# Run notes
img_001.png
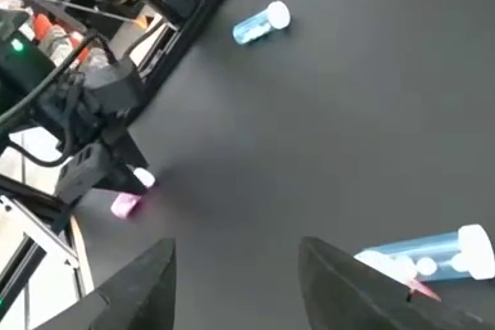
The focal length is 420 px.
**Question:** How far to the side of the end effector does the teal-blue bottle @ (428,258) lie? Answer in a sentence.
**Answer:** The horizontal offset in the image from the tool tip to the teal-blue bottle @ (428,258) is 112 mm to the right.

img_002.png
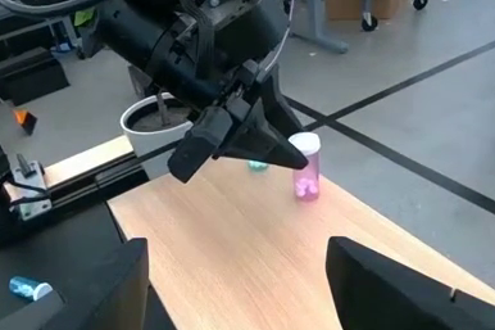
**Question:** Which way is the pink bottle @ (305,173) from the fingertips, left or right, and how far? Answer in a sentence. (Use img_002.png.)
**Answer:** For the fingers to line up with the pink bottle @ (305,173), the hand should shift 87 mm to the right.

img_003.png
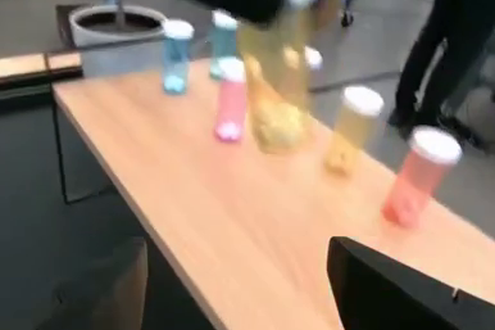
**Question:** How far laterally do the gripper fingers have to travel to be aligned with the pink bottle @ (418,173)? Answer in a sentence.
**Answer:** The TCP must translate sideways to align with the pink bottle @ (418,173), by 128 mm to the right.

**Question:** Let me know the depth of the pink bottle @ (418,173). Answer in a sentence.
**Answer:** The pink bottle @ (418,173) has a depth from the camera of 257 mm.

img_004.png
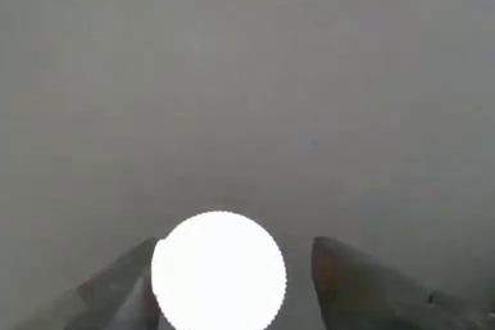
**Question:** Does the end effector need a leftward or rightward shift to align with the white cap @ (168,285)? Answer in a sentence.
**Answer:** With respect to the fingers, the white cap @ (168,285) is located on the left.

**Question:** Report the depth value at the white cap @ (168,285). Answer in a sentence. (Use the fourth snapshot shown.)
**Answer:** The distance from the camera to the white cap @ (168,285) is 84 mm.

